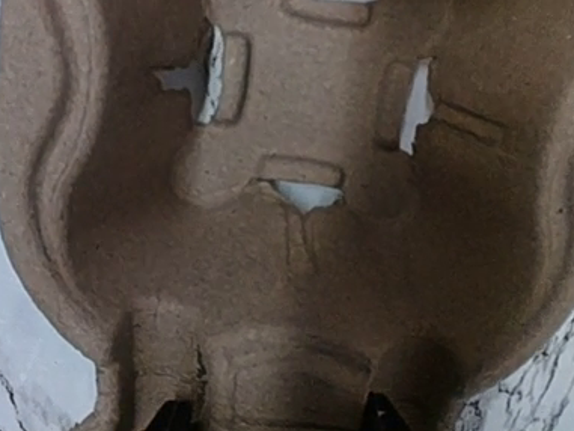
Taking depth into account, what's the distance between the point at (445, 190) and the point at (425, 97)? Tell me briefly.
approx 2.3 centimetres

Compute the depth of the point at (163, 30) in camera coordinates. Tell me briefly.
That's 9.5 centimetres.

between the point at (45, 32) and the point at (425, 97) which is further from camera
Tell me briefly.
The point at (425, 97), I'd say.

